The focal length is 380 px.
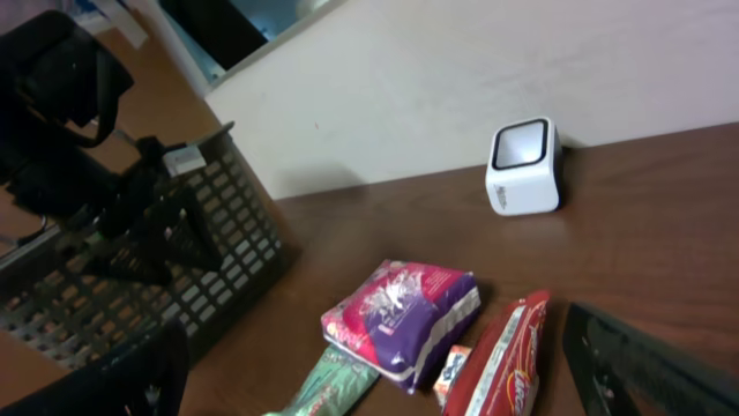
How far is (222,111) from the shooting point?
3.317 ft

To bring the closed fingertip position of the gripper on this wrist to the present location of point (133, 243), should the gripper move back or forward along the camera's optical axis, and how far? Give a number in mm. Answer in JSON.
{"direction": "forward", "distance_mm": 176}

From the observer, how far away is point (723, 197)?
0.369 m

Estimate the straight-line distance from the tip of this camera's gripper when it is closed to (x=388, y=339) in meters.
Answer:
0.261

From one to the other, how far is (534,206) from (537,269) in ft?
0.345

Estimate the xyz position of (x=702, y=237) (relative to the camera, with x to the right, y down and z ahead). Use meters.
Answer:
(0.312, 0.029, 0.343)

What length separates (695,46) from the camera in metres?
0.428

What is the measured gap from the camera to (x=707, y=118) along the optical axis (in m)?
0.462

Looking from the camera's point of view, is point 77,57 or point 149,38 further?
point 149,38

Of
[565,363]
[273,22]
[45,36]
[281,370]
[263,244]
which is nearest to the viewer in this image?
[45,36]

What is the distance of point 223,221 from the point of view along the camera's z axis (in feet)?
1.970

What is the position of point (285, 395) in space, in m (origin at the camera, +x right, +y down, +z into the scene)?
(-0.094, 0.222, 0.437)

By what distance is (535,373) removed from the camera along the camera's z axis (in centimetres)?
29.5

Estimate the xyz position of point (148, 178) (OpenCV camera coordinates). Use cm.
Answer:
(-17.8, -2.3, 30.5)

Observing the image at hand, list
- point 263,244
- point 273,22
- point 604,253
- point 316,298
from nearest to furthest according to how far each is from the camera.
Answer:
point 604,253 → point 316,298 → point 263,244 → point 273,22

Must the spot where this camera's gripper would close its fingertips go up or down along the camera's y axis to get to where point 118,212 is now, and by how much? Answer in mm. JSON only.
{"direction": "up", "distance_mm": 31}

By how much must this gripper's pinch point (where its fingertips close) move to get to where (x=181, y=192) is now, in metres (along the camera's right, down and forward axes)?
(-0.148, -0.046, 0.206)

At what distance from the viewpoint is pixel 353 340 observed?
36.0 cm

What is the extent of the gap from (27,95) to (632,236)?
0.542 meters

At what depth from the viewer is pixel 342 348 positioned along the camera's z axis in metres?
0.384

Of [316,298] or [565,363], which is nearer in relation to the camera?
[565,363]

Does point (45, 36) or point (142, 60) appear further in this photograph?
point (142, 60)

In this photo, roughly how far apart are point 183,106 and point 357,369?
852 millimetres

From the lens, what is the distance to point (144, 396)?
8.0 cm

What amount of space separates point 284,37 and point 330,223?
1.267ft

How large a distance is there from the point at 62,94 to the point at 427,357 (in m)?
0.362

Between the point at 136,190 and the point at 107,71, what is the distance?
93mm
